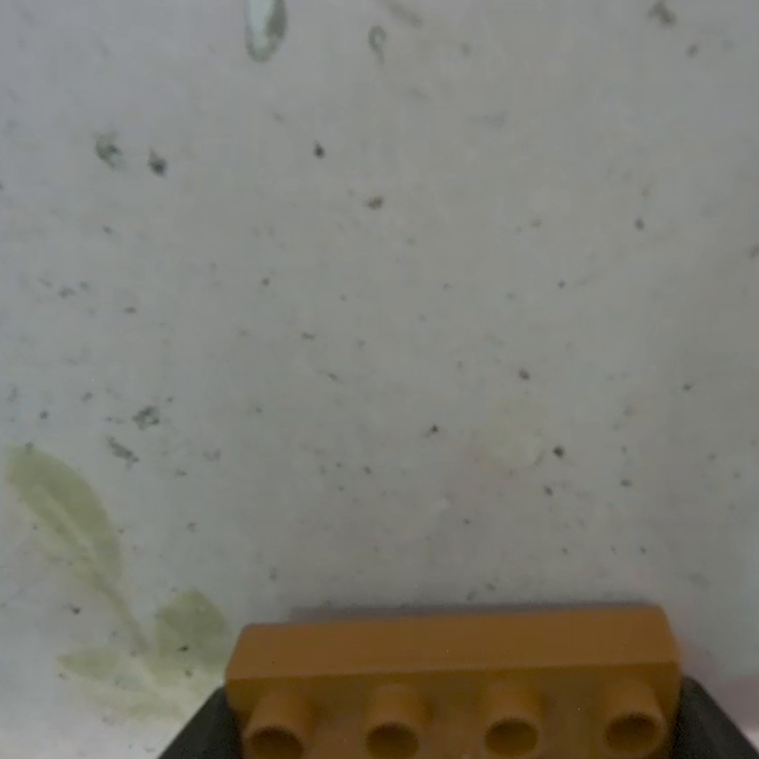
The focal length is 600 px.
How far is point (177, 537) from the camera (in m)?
0.096
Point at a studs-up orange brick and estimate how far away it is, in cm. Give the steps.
Location: (501, 722)
Edges: (242, 739), (674, 718)
Apparent span = √((674 - 242)² + (739 - 718)²) = 433 px
Physical span ≈ 5.9 cm
Distance = focal length · physical span / apparent span = 600 · 5.9 / 433 = 8.2 cm
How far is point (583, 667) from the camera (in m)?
0.081
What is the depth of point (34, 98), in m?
0.074
